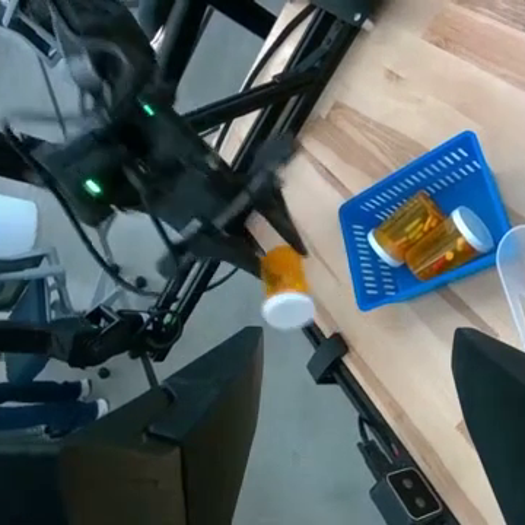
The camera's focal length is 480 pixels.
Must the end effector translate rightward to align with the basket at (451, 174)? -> yes
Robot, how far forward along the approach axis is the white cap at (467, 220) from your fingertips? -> 28.8 cm
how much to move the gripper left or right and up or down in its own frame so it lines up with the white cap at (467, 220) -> right 11.7 cm, down 4.9 cm
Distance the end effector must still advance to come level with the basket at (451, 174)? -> 34.4 cm
